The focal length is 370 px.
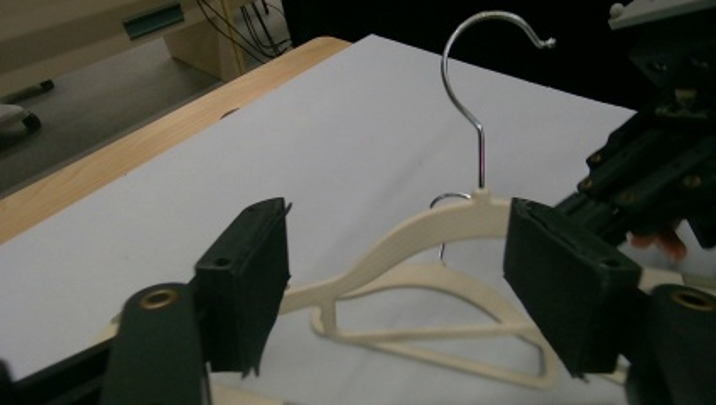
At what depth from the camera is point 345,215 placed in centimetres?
31.2

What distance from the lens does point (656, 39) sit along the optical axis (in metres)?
0.174

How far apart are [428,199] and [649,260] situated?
0.557 ft

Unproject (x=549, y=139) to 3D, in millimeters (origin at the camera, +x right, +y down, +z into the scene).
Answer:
(196, -65, 374)

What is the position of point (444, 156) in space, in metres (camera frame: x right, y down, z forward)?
(0.085, -0.046, 0.361)

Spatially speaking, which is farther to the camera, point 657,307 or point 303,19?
point 303,19

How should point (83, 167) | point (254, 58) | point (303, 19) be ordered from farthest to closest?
point (254, 58)
point (303, 19)
point (83, 167)

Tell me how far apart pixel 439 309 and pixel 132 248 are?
24.4 centimetres

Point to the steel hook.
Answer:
(482,151)

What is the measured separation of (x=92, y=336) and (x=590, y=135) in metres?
0.466

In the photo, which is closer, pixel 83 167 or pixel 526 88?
pixel 83 167

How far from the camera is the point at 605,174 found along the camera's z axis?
0.184 metres

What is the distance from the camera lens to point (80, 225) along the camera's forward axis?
31.2cm

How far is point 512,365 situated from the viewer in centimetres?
22.4

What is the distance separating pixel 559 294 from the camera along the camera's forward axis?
0.079 meters

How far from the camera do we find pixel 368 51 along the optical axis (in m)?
0.523

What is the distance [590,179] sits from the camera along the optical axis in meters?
0.188

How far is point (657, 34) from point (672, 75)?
0.021 metres
